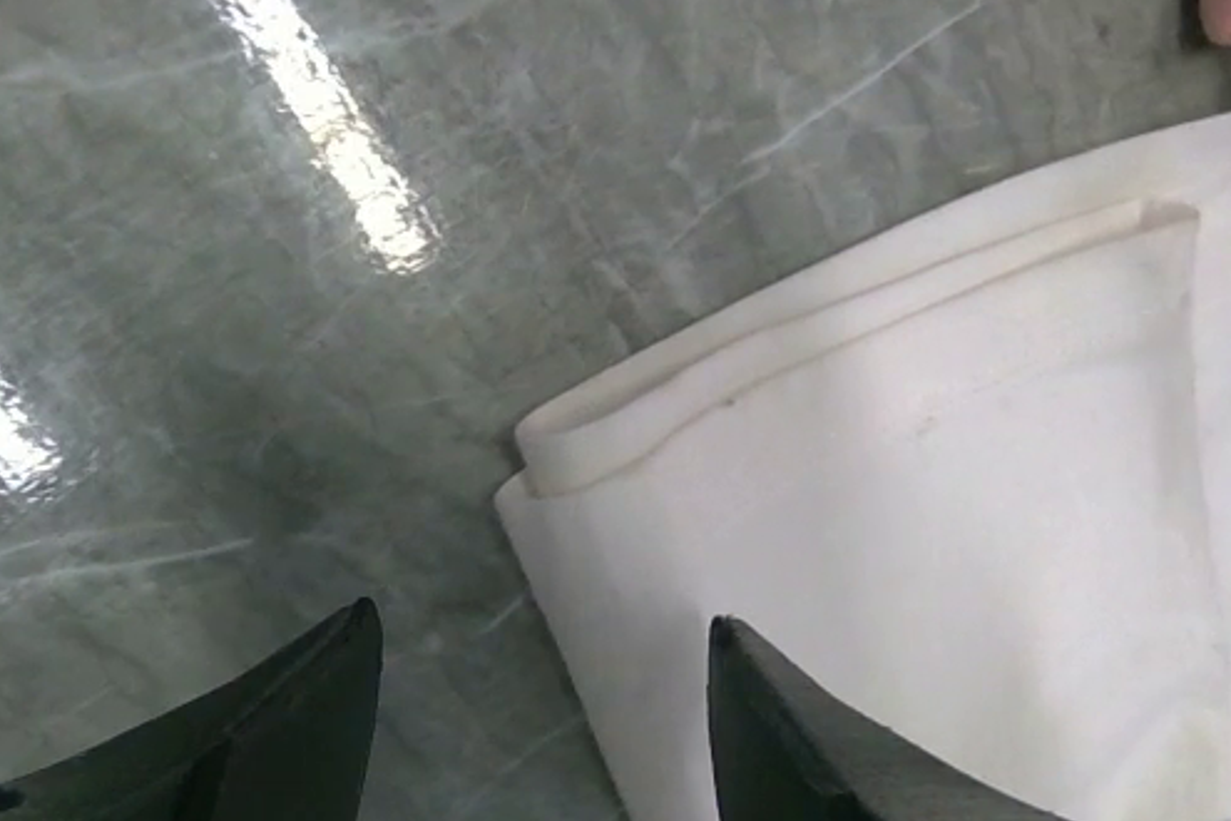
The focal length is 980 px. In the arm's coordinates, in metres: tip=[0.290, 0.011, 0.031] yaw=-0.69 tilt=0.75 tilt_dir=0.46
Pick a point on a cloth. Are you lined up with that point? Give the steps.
Cloth: pixel (1028, 463)
Where the gripper would land if lowered straight down: (504, 597)
Error right in the image ≈ 0.103 m
Error up in the image ≈ 0.020 m
Image right, in the arm's axes = (cos(yaw), sin(yaw)) = (cos(-0.69), sin(-0.69)) = (0.771, -0.637)
Image up, in the arm's axes = (-sin(yaw), cos(yaw)) = (0.637, 0.771)
Move = error right × image right + error up × image up = 0.103 × (0.771, -0.637) + 0.020 × (0.637, 0.771) = (0.092, -0.050) m
Target = tip + move = (0.290, 0.011) + (0.092, -0.050) = (0.382, -0.039) m
Length of the move = √(0.092² + (-0.050)²) = 0.105 m
Lined up (within 0.02 m)? 0.105 ≥ 0.02, so no
